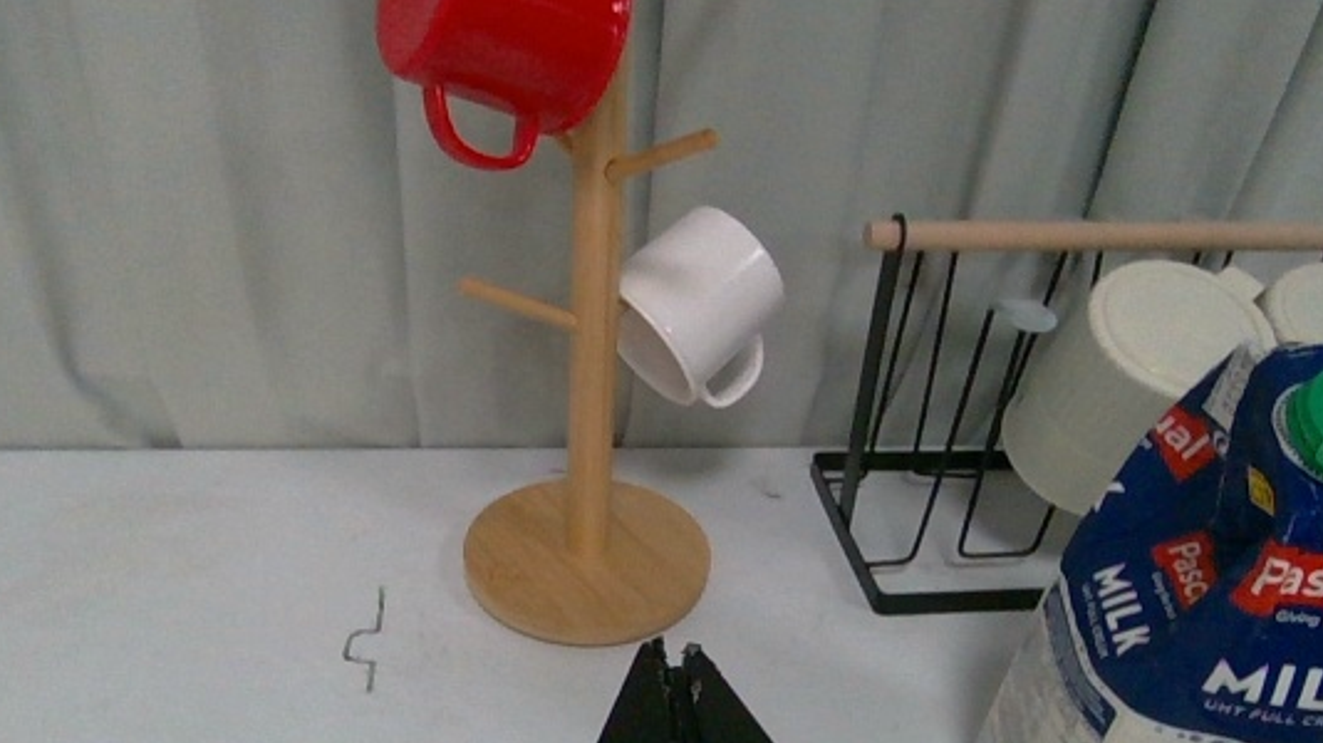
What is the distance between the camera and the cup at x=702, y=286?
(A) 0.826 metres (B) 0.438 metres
B
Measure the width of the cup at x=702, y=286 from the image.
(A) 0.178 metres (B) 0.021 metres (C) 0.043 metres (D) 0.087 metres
D
